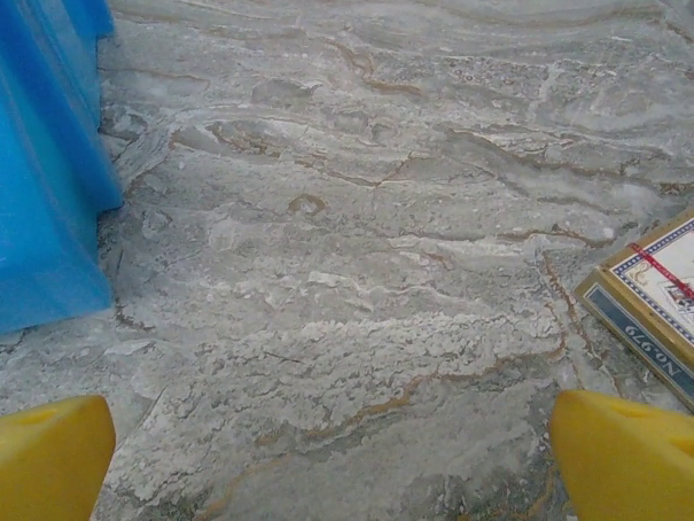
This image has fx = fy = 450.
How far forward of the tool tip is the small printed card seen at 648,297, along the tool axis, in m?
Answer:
0.053m
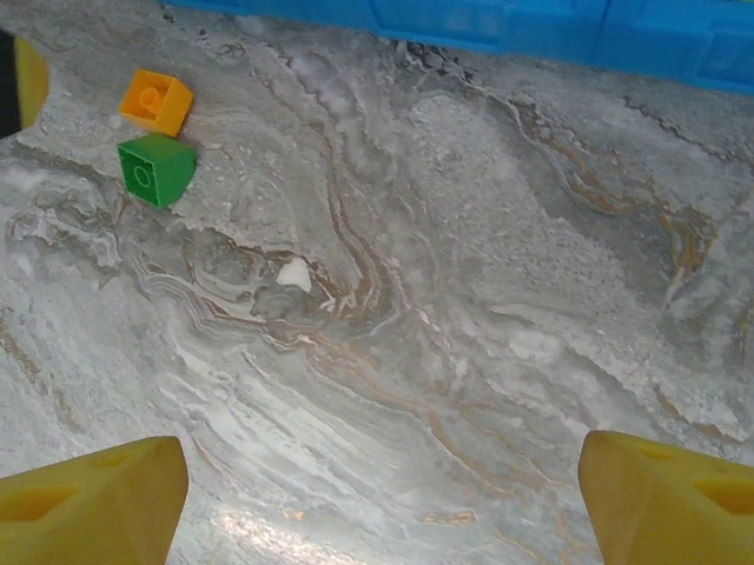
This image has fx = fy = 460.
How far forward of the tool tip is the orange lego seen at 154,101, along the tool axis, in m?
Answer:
0.235m
